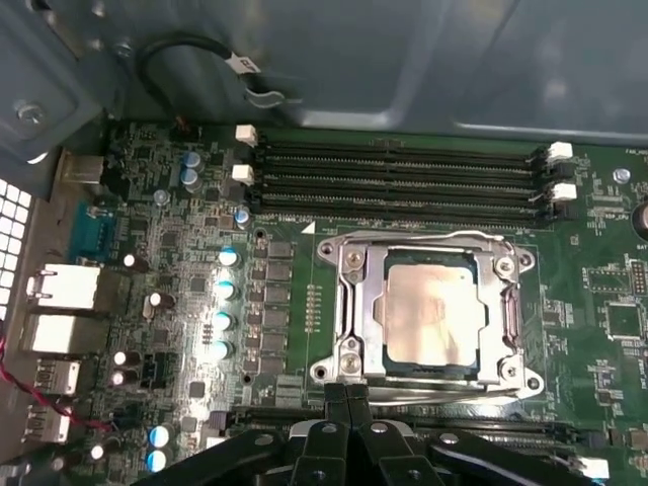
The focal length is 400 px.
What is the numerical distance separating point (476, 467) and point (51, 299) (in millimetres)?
157

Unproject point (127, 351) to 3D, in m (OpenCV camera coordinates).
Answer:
(-0.082, 0.044, 0.169)

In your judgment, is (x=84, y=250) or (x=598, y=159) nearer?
(x=84, y=250)

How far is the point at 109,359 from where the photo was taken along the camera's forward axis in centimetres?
17.6

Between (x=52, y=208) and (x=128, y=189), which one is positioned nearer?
(x=52, y=208)

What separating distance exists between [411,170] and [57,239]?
0.162 meters

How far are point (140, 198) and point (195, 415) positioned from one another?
10.4 cm

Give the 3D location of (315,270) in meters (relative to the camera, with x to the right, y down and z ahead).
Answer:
(-0.003, 0.011, 0.187)

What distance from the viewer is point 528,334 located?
0.182 meters

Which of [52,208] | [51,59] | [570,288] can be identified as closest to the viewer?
[51,59]

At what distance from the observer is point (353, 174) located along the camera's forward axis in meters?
0.195

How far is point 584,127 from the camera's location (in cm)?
19.3

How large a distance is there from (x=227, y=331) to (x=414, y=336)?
8.2cm

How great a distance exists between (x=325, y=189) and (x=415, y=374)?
9.4 cm

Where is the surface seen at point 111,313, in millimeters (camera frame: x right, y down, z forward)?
(-92, 29, 176)

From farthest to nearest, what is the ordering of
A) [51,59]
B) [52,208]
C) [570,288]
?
[570,288] → [52,208] → [51,59]

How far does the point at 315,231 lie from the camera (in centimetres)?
19.2

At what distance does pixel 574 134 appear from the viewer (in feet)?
0.651

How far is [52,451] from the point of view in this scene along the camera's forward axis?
0.523 feet

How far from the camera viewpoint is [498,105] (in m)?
0.181

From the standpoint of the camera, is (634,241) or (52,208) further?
(634,241)

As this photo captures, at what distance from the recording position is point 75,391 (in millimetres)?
160

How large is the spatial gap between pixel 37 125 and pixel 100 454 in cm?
12.6
